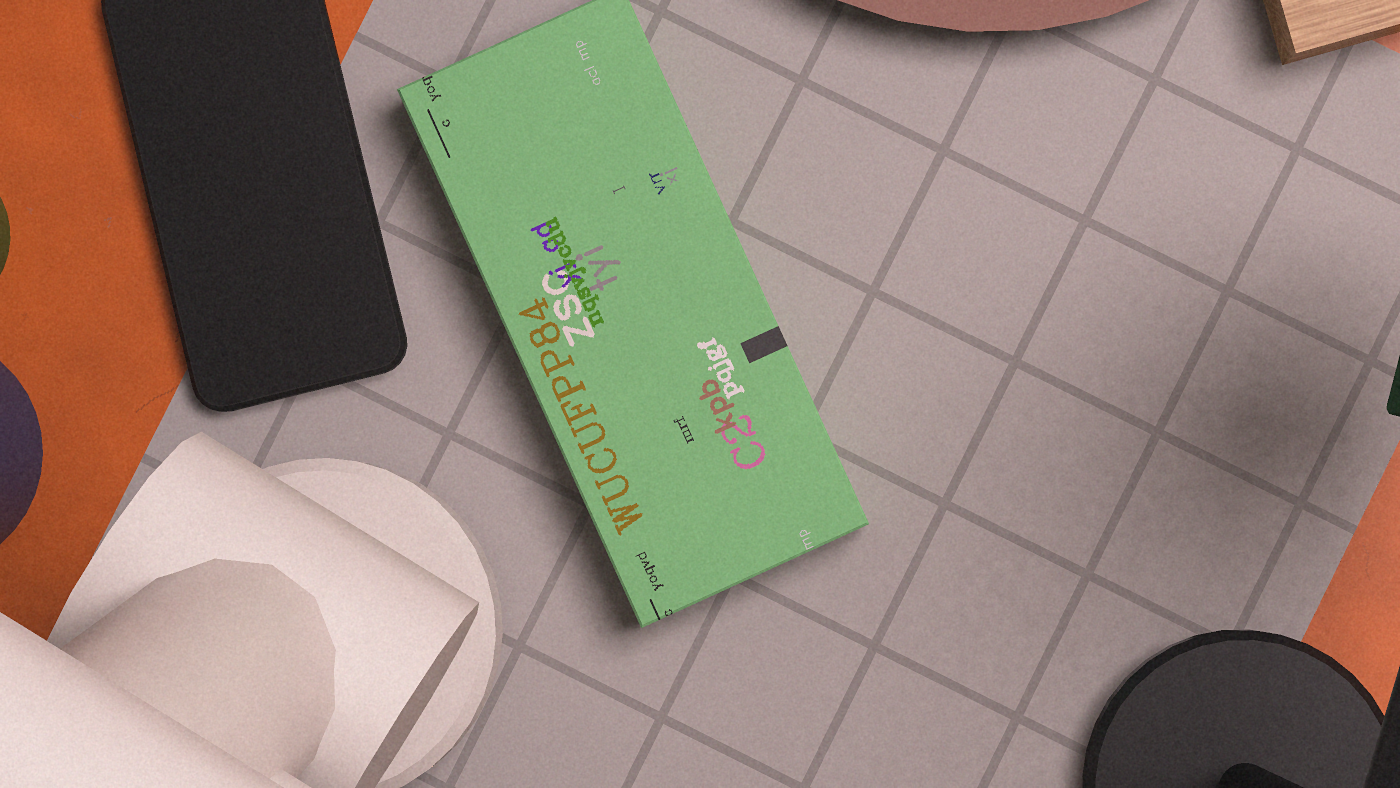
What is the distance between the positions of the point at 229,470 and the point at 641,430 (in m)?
0.182

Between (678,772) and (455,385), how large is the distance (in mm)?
145

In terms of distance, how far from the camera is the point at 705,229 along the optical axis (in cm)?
97.7

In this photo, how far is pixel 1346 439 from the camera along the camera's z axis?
994 mm

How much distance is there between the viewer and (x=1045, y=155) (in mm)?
1000

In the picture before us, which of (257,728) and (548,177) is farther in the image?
(548,177)

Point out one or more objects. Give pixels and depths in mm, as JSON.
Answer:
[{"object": "box", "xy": [632, 307], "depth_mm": 976}]

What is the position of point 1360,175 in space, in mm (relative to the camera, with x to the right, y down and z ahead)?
(214, -71, 998)

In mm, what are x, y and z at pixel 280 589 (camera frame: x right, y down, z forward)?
(-109, 51, 800)

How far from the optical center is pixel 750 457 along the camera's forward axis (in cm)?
97.4

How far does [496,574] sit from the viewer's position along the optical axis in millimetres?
997

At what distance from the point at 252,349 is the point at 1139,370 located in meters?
0.287

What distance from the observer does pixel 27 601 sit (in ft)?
3.278

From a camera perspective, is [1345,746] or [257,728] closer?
[257,728]

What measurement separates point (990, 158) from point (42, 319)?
0.314 meters

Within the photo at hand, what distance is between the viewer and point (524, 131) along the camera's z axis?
3.213 ft

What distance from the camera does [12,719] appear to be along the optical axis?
2.112ft
